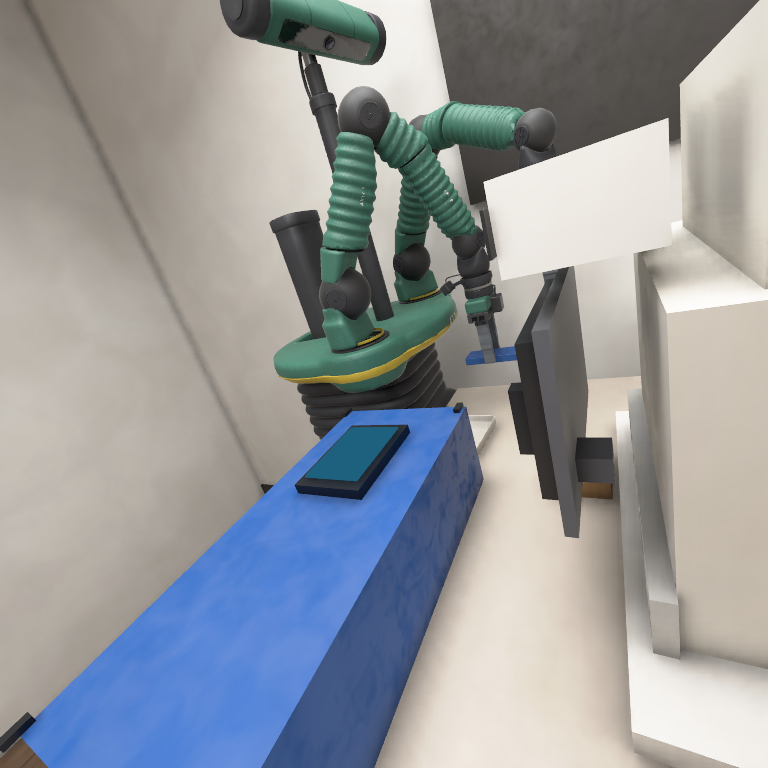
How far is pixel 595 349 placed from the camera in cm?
118.6

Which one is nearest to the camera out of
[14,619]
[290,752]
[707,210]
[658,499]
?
[290,752]

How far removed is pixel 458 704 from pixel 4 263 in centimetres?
198.0

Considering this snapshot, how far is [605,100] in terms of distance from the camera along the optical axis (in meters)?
0.915

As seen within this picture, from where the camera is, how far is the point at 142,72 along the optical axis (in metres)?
1.463

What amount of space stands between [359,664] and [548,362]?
12.58 inches

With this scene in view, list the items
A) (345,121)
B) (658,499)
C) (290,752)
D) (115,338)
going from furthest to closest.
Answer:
(115,338) → (345,121) → (658,499) → (290,752)

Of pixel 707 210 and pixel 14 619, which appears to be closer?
pixel 707 210

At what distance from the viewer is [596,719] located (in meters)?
0.349

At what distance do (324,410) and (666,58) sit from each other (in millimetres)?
1113

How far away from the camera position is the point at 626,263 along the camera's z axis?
105.4cm

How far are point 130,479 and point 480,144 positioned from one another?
1896mm

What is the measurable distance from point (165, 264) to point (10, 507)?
1.172m

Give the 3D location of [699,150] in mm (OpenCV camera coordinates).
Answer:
(295, -218, 362)

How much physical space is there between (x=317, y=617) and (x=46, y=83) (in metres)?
2.322

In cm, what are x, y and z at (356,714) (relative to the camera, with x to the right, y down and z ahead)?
(-2.5, 29.6, 34.7)

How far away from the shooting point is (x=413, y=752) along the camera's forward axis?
0.366m

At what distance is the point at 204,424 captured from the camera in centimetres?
208.5

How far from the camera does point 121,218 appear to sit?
5.913ft

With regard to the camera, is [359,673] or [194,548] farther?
[194,548]

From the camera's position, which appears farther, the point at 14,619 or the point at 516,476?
the point at 14,619

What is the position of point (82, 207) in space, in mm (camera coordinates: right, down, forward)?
(-1300, -761, 1671)

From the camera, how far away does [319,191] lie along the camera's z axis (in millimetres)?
1358
